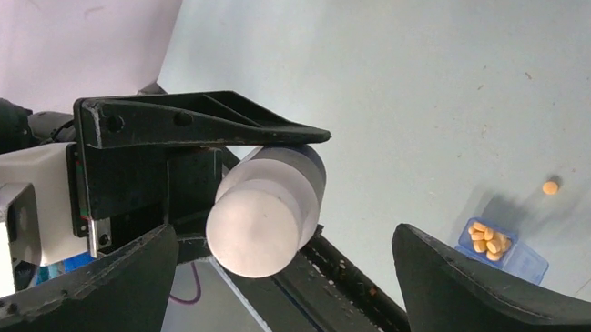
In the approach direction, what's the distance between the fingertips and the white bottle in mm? It's 9 mm.
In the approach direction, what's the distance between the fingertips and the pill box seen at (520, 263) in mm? It's 72 mm.
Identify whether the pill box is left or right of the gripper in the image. It's right for the pill box.
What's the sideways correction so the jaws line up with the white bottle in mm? 9 mm to the left, roughly.
